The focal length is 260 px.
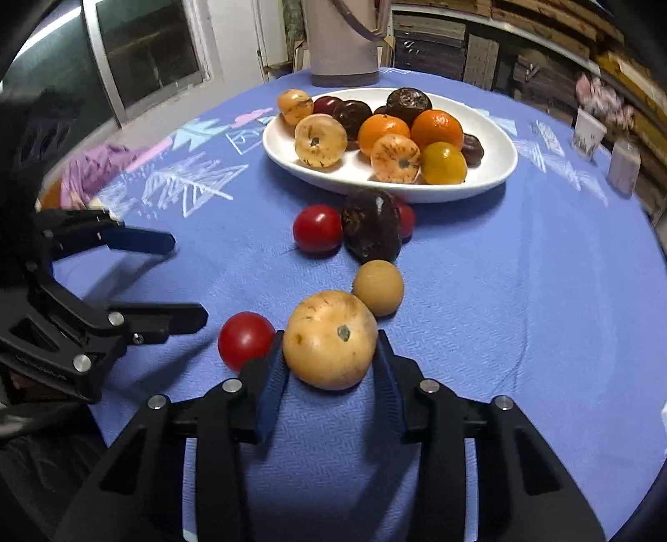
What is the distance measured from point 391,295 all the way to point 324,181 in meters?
0.089

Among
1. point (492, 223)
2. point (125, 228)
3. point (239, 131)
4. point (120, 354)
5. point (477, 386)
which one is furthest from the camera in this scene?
point (239, 131)

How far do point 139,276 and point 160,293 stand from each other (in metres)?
0.038

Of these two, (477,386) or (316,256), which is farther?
(316,256)

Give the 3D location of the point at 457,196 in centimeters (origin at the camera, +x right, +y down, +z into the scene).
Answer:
(8.8, -5.3, 15.4)

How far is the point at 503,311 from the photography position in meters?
0.128

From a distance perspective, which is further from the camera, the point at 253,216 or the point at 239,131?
the point at 239,131

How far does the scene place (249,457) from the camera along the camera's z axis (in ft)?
0.310

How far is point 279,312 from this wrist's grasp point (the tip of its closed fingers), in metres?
0.036

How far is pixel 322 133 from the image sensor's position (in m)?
0.185

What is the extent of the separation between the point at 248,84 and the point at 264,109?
1210 mm

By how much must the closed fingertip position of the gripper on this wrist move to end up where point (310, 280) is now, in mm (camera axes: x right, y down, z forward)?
(-13, -33, 24)

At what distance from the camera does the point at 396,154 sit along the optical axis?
0.533 feet

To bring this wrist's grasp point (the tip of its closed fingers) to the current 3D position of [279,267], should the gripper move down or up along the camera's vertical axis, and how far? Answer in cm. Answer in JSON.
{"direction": "up", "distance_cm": 4.1}

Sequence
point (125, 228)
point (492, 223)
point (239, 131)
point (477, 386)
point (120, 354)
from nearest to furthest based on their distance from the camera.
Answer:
point (120, 354), point (477, 386), point (125, 228), point (492, 223), point (239, 131)

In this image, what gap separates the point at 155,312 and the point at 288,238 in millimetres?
104

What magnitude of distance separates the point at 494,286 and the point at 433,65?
144.9 centimetres

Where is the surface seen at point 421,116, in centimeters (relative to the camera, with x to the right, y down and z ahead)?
(7.8, -13.4, 17.7)

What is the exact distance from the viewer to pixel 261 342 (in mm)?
109

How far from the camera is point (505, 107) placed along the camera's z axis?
364mm

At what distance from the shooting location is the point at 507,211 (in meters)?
0.178

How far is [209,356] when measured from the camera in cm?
12.8

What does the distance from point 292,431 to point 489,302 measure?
131mm

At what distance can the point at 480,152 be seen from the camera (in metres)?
0.191

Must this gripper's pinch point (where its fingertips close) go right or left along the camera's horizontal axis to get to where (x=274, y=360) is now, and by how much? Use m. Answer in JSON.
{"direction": "left", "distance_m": 0.023}

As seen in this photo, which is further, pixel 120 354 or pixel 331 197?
pixel 331 197

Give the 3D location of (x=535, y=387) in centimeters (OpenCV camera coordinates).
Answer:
(11.4, 6.2, 9.8)
